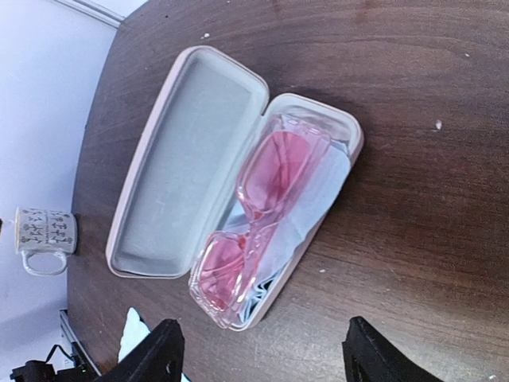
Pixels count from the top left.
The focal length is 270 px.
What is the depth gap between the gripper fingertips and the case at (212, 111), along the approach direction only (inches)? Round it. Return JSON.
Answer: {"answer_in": 4}
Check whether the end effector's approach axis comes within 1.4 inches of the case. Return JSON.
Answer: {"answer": false}
